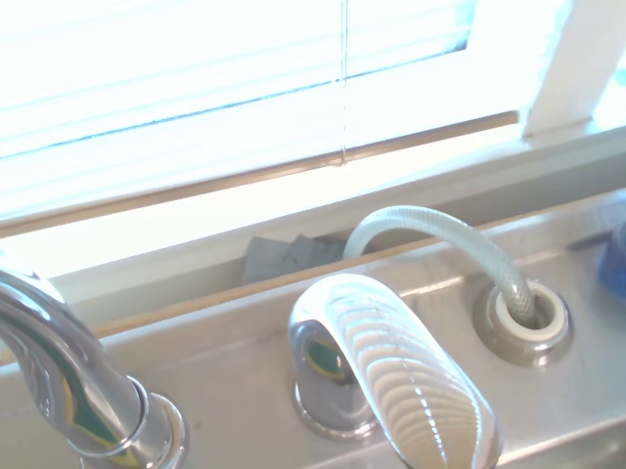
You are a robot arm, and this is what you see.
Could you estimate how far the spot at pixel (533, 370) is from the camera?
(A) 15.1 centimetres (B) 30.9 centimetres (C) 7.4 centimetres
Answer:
B
